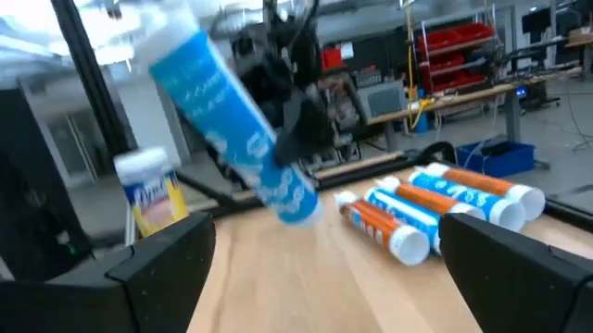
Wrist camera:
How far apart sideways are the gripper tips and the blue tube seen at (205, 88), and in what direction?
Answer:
7.4cm to the left
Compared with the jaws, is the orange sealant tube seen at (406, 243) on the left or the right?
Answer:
right
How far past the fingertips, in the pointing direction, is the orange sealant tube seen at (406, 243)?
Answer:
23.8cm
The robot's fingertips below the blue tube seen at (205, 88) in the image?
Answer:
yes
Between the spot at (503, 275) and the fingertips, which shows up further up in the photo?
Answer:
the fingertips
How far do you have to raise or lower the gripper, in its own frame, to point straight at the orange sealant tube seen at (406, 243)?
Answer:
17.4cm down
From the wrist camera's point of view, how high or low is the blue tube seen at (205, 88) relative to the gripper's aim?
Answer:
3.5cm up
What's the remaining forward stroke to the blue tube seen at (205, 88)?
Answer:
11.5cm
